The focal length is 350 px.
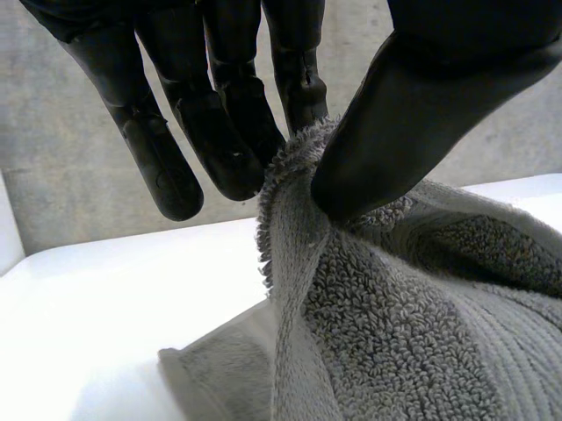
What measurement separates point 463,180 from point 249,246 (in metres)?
0.572

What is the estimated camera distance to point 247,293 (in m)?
0.391

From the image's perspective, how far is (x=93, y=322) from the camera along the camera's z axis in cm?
35.0

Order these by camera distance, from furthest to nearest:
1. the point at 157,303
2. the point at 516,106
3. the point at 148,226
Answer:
1. the point at 516,106
2. the point at 148,226
3. the point at 157,303

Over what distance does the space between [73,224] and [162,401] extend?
0.472 m

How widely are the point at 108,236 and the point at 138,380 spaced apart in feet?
1.378

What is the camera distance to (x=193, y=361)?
261 mm

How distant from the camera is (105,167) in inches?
23.39

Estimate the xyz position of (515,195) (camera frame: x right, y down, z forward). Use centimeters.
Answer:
(48.6, -3.8, 71.2)

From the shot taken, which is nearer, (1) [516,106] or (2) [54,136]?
(2) [54,136]

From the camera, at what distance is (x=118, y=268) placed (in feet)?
1.587

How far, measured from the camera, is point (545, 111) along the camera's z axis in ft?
2.745

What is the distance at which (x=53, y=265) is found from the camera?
1.685 feet

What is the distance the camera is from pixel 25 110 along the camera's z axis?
543 millimetres

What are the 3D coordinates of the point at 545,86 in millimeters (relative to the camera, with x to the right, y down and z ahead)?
(632, -305, 818)

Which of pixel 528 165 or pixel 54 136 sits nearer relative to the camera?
pixel 54 136

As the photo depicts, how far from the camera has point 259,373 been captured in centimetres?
24.1

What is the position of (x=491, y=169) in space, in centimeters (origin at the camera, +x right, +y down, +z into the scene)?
(50.9, -10.7, 83.2)

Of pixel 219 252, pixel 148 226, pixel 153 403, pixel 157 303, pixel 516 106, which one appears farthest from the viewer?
pixel 516 106

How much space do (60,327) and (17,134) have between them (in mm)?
373

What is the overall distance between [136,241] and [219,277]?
241mm

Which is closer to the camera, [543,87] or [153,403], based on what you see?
[153,403]

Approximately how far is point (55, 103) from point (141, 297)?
377mm
